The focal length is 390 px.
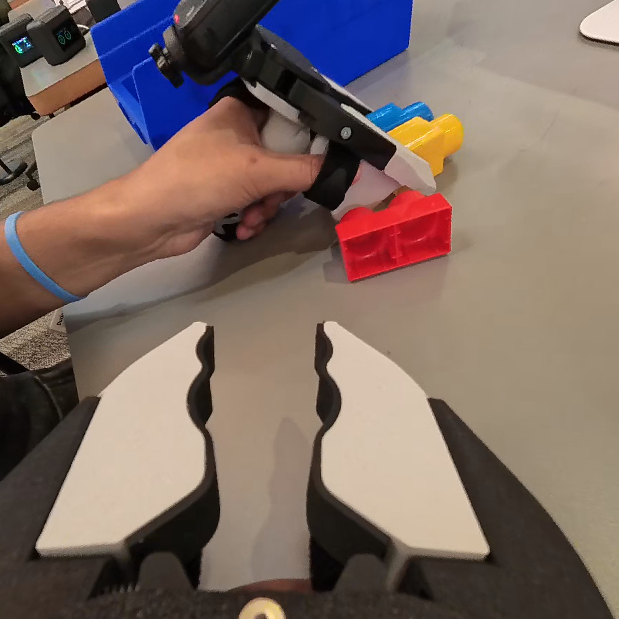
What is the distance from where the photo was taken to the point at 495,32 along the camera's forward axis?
1.398 ft

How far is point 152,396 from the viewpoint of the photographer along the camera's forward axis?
0.284 ft

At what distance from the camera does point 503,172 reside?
11.64 inches

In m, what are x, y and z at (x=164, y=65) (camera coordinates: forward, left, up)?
(0.215, 0.079, 0.127)

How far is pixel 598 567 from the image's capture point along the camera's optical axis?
5.69 inches

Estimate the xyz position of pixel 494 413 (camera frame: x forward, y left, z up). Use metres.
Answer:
(0.189, -0.085, -0.051)

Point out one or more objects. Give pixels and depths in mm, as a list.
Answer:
- red two-stud block (395, 238): 245 mm
- grey table (555, 293): 225 mm
- blue bin (355, 8): 390 mm

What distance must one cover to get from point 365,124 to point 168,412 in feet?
0.68

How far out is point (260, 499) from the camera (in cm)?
18.0

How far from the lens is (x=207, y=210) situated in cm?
25.0

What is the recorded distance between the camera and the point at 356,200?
0.906 feet

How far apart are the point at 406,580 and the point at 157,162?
25.4cm

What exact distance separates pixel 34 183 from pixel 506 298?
2.86 metres

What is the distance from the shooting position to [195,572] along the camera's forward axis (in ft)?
0.53
